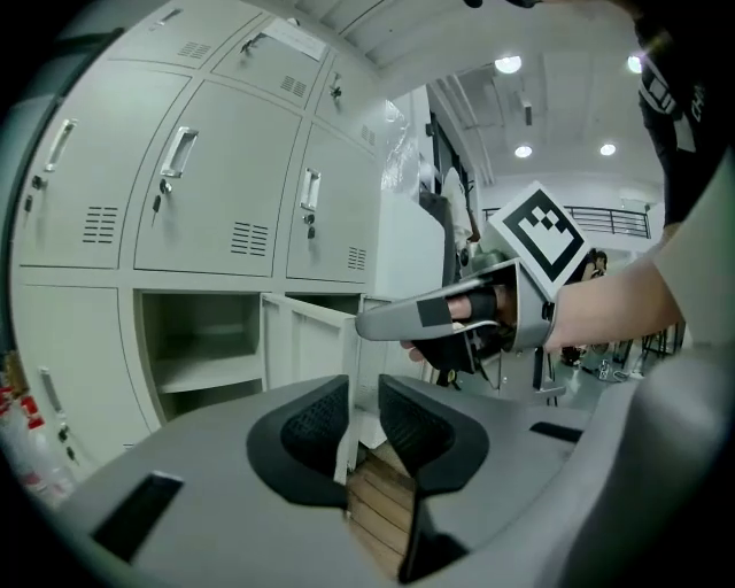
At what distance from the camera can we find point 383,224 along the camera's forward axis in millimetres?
584

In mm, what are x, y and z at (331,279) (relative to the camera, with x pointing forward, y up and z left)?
(462, 34, 97)

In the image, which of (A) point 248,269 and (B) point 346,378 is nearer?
(B) point 346,378

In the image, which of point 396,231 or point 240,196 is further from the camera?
point 396,231

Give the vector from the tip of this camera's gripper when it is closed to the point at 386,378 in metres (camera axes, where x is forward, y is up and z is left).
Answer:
(-0.008, -0.001, -0.004)

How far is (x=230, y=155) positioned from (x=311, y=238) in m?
0.251

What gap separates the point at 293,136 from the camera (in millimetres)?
324

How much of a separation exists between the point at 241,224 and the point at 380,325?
338 mm

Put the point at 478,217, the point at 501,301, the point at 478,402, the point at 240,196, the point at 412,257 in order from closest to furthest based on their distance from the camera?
1. the point at 478,402
2. the point at 501,301
3. the point at 240,196
4. the point at 412,257
5. the point at 478,217

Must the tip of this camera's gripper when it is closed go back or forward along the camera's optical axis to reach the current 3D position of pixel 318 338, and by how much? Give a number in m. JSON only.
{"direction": "forward", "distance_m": 0.101}

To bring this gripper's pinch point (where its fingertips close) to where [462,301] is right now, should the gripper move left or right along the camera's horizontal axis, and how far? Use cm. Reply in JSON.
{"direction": "right", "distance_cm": 6.4}

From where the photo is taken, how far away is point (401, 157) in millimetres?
775

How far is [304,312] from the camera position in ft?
0.718

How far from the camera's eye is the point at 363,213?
523mm

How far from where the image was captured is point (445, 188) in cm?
126.8

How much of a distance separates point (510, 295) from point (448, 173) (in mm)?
1643

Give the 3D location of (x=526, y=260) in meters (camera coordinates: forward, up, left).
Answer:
(0.090, 0.021, -0.105)

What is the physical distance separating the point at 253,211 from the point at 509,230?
1.327 feet

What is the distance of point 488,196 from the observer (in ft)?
17.122

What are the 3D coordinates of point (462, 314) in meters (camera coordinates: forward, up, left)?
(0.124, -0.017, -0.073)

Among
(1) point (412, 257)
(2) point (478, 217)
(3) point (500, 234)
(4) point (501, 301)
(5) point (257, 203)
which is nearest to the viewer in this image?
(3) point (500, 234)

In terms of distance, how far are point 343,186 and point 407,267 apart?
37.3cm

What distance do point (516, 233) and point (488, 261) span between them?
0.094ft

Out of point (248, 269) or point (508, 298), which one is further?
point (248, 269)

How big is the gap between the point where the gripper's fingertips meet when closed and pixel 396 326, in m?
0.038

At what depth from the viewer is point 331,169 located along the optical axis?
1.372 ft

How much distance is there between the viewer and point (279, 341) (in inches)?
11.99
